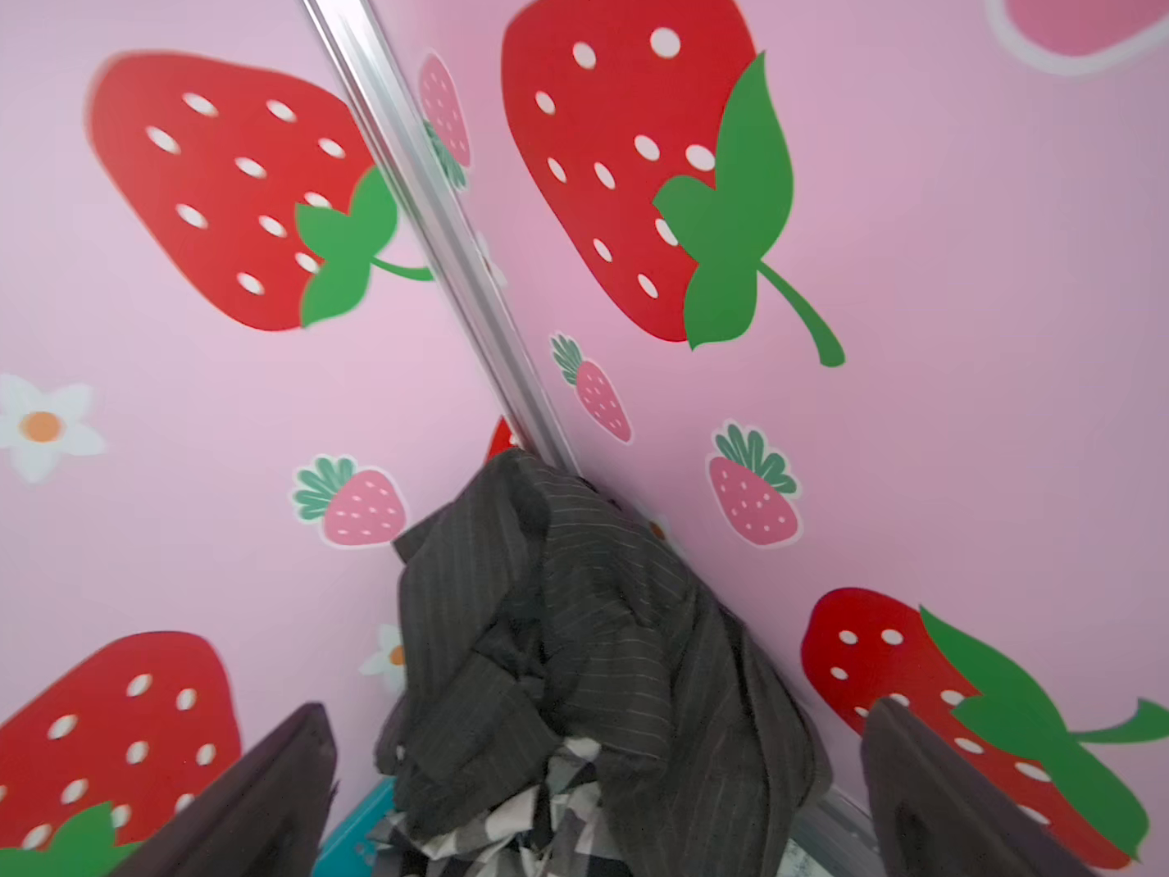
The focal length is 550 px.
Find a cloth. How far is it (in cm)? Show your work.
Location: (566, 629)
Edge pixels: (401, 622), (827, 763)
Apparent size = sqrt((827 - 401)^2 + (763 - 622)^2) = 449 px
Actual size: about 33.3 cm
Distance from the camera = focal length * actual size / apparent size = 550 * 33.3 / 449 = 40.8 cm
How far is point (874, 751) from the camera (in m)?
0.09
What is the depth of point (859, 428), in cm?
25.3
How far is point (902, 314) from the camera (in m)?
0.21
